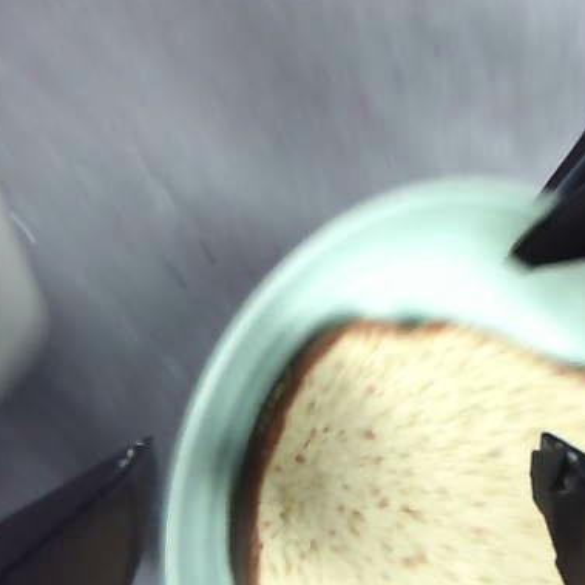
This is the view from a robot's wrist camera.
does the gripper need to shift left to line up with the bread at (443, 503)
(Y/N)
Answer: N
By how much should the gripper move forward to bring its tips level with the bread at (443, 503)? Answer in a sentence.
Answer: Along the tool axis, the bread at (443, 503) sits beyond the tool tip by 7.9 cm.
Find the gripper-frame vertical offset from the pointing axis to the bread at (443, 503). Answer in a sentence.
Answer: Measured in the wrist cam image, the bread at (443, 503)'s vertical distance from the end effector's aim line is 6.0 cm down.
